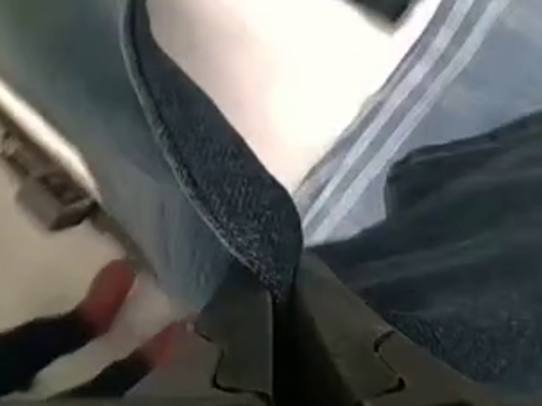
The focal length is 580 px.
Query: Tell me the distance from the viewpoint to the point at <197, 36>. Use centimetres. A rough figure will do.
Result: 42
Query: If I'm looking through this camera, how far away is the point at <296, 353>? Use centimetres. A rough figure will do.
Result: 9
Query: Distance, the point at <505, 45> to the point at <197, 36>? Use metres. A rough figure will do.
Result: 0.21
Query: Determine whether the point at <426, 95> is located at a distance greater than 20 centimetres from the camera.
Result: Yes.
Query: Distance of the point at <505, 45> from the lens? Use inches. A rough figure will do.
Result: 14
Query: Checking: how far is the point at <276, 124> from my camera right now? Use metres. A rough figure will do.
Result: 0.42
